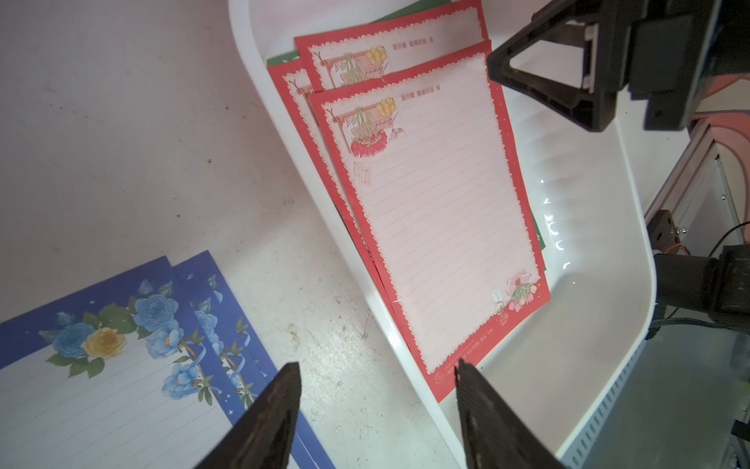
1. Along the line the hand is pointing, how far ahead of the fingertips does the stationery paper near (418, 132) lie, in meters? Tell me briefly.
Roughly 0.167 m ahead of the tips.
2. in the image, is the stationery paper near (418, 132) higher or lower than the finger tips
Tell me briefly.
In the image, the stationery paper near (418, 132) appears higher than the finger tips.
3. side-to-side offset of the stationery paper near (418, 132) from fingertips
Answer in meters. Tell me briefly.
0.035 m right, more or less.
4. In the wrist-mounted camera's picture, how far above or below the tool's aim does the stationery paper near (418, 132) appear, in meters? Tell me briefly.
Looks like 0.058 m up.
